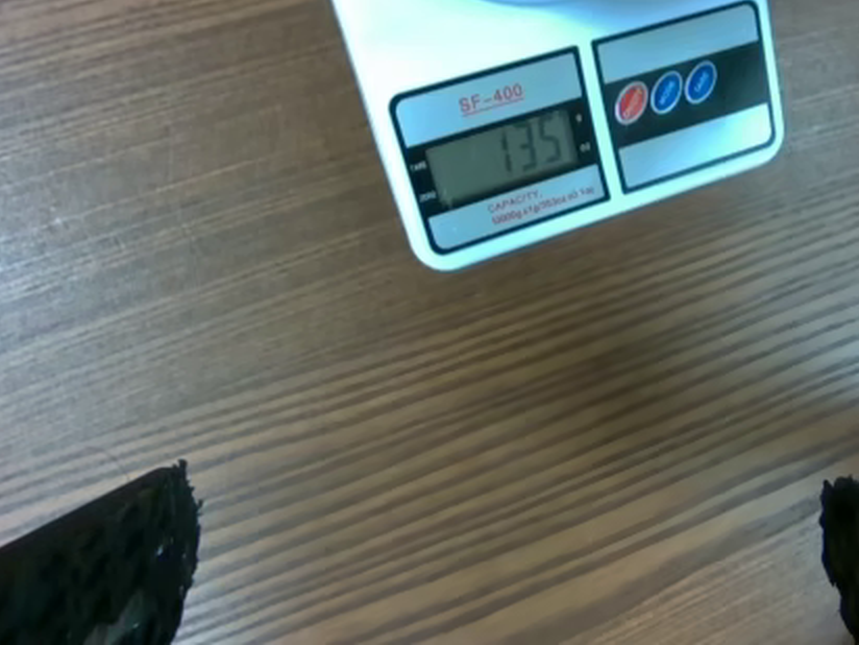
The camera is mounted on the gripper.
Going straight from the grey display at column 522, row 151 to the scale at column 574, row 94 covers 2.7 cm.
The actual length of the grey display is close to 5.1 cm.
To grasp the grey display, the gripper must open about 2.1 cm.
